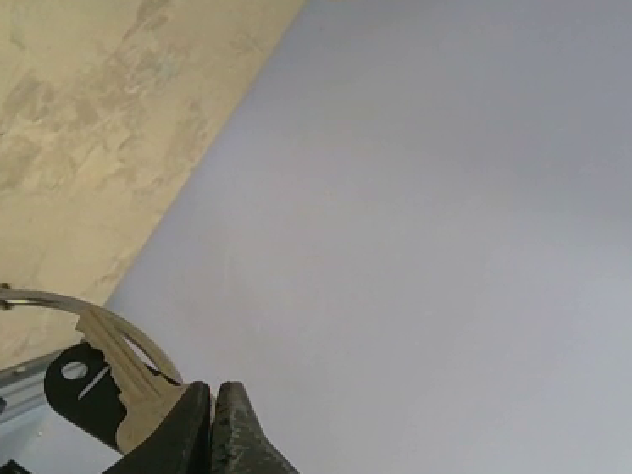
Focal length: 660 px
- camera depth of the spot at pixel <68, 205>: 55.5cm
- camera range to the spot at pixel <56, 43>: 40.4cm
- estimated 3D distance, the spot at pixel <575, 38> to the spot at pixel <56, 43>: 58.2cm
- depth to the spot at pixel <351, 121>: 79.6cm
- depth reading for the spot at pixel <575, 38>: 76.7cm
